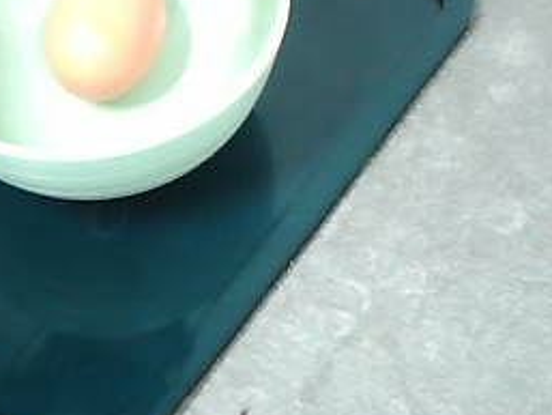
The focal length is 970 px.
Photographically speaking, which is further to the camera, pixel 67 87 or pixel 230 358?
pixel 67 87

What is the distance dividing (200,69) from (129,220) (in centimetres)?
6.4

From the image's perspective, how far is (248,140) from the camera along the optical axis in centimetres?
36.7

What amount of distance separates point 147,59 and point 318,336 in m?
0.122

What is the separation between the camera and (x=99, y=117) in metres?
0.367

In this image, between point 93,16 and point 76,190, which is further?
point 93,16

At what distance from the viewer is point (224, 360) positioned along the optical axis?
319 millimetres

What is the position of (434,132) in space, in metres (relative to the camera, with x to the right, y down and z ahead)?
(0.058, -0.027, 0.375)

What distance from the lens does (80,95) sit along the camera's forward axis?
1.173 feet

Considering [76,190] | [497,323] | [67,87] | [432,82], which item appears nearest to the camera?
[76,190]

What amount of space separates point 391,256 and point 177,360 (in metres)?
0.084

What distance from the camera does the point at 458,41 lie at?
1.315ft

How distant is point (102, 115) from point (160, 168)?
0.070m

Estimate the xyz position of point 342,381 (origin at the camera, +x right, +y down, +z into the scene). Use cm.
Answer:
(2.1, 5.6, 31.6)

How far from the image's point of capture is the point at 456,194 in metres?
0.359

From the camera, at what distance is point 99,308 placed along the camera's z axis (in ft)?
1.060

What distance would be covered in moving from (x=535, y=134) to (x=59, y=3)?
18.1 centimetres

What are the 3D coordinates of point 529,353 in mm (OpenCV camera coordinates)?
(80, 47, 325)

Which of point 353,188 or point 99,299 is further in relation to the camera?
point 353,188

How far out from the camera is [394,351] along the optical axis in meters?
0.323

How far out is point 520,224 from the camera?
353 millimetres

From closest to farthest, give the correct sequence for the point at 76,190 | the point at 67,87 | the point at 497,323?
the point at 76,190, the point at 497,323, the point at 67,87

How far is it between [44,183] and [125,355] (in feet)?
0.204
